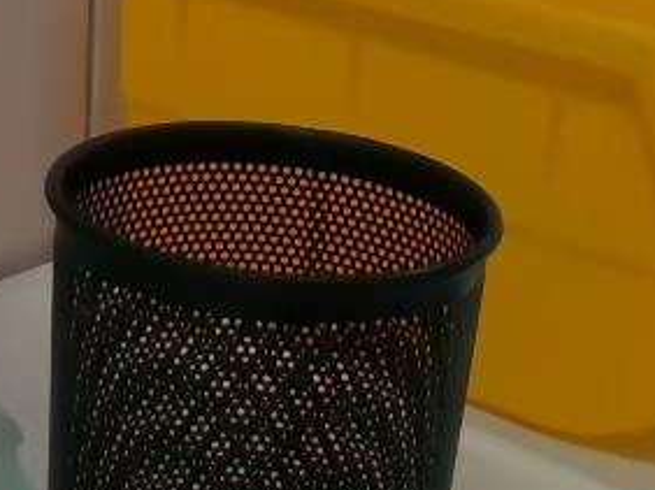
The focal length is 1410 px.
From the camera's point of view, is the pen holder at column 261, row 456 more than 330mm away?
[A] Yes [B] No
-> B
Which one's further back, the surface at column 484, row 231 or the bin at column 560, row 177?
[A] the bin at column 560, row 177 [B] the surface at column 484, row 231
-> A
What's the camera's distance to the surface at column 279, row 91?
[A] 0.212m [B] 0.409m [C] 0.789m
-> B
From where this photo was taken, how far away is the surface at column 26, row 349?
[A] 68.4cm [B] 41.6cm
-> B
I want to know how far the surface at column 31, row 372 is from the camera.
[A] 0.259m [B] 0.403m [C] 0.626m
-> B
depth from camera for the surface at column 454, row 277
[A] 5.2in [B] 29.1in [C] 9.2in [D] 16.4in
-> C
